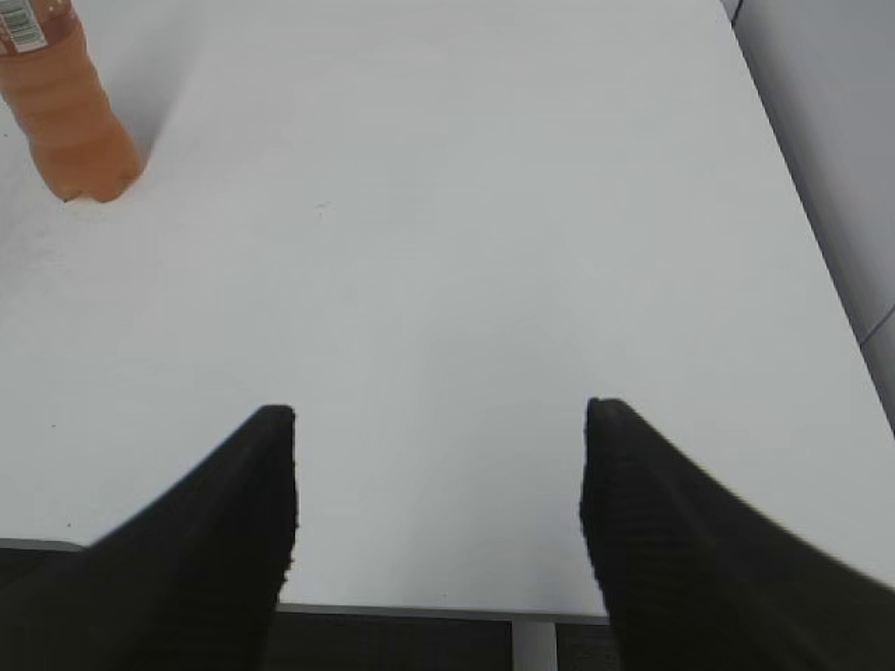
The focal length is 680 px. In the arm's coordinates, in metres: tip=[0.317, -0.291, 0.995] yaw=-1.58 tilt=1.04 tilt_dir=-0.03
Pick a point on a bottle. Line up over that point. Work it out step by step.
Bottle: pixel (86, 154)
Spot straight below the gripper: (417, 658)
Error right in the image: about -0.203 m
Error up in the image: about 0.272 m
Image right, in the arm's axes = (cos(yaw), sin(yaw)) = (cos(-1.58), sin(-1.58)) = (-0.009, -1.000)
Image up, in the arm's axes = (-sin(yaw), cos(yaw)) = (1.000, -0.009)
Move = error right * image right + error up * image up = -0.203 * (-0.009, -1.000) + 0.272 * (1.000, -0.009) = (0.274, 0.201) m
Goal = tip + move = (0.317, -0.291) + (0.274, 0.201) = (0.591, -0.090) m
Length of the move = sqrt(0.274^2 + 0.201^2) = 0.340 m
Lined up to begin with (within 0.02 m)? 0.340 >= 0.02, so no
